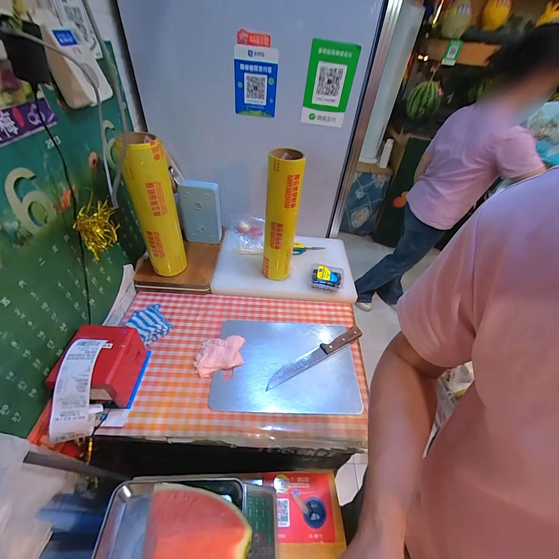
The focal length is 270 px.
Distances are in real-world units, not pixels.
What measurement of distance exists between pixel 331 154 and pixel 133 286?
2.516ft

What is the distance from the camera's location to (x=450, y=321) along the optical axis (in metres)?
0.283

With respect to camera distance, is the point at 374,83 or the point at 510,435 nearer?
the point at 510,435

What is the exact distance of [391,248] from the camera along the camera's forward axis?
2.419 metres

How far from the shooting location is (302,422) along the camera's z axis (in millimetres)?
572

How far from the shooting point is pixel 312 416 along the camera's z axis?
579 millimetres

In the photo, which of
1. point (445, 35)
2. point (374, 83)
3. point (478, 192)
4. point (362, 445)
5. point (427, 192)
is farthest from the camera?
point (445, 35)

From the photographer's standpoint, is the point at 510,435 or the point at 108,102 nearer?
the point at 510,435

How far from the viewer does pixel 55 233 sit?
1.701 feet

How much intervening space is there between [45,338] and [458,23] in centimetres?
241.8

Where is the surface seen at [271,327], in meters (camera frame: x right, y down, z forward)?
(-0.022, 0.133, 0.745)

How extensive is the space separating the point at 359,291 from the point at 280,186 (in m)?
1.389

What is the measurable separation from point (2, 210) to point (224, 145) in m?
0.898

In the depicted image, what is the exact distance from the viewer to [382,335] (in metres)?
1.774

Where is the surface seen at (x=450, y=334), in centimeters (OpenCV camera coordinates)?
(18.3, 5.9, 28.9)

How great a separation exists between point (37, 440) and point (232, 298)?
0.496 metres

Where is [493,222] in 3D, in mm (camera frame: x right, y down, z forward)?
(181, -48, 228)

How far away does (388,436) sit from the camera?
33.5 centimetres

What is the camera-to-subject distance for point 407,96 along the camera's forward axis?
221.5 centimetres

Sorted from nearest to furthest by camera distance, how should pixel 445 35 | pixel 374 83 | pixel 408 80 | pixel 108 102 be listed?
1. pixel 108 102
2. pixel 374 83
3. pixel 445 35
4. pixel 408 80

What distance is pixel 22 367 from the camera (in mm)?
443

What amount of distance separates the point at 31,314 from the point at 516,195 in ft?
2.223
